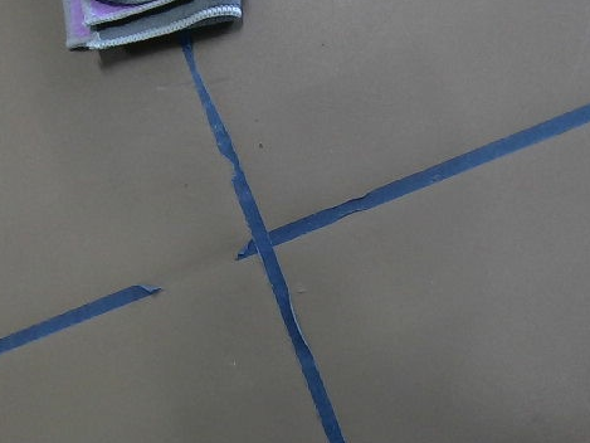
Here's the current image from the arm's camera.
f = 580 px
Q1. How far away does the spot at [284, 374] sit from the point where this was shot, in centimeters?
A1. Its depth is about 36 cm.

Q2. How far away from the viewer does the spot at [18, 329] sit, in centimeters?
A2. Somewhere near 39 cm.

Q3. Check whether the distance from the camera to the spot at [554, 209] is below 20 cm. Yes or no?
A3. no

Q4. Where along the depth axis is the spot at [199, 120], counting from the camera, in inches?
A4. It's about 15 in away.

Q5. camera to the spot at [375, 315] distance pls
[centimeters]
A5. About 36 cm from the camera.

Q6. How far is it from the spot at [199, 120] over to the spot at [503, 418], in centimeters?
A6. 26 cm or so.

